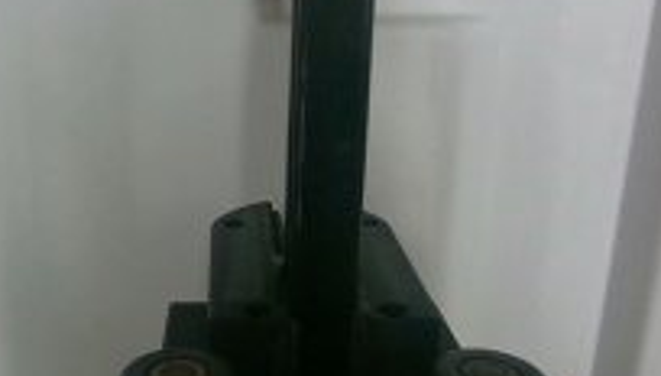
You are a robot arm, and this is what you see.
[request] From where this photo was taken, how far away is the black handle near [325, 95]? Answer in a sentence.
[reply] Along the camera's viewing axis, the black handle near [325, 95] is 7.6 cm out.
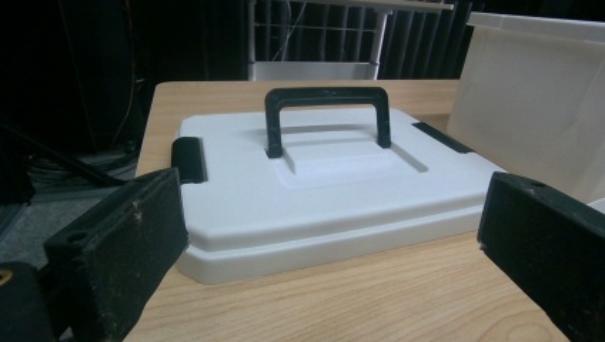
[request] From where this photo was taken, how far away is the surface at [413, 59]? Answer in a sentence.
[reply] Along the camera's viewing axis, the surface at [413, 59] is 176.5 cm out.
